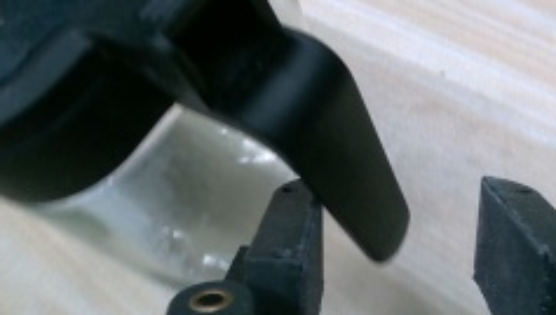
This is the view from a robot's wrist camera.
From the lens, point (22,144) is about 75 millimeters away.
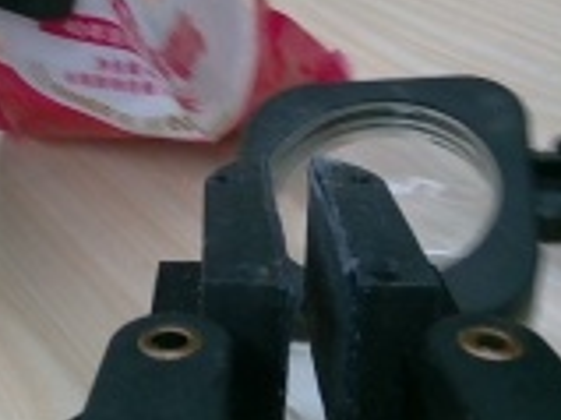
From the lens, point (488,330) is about 74 millimeters away.
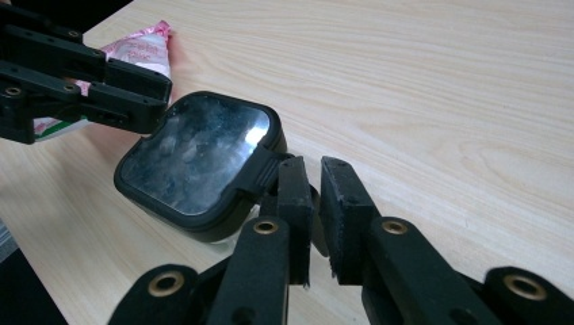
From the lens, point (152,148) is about 153 millimeters away.
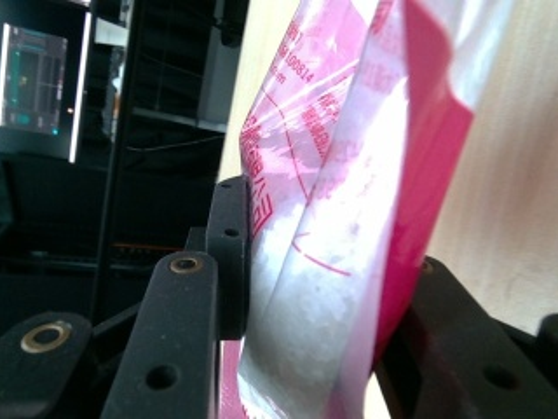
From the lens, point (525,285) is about 158 millimeters away.
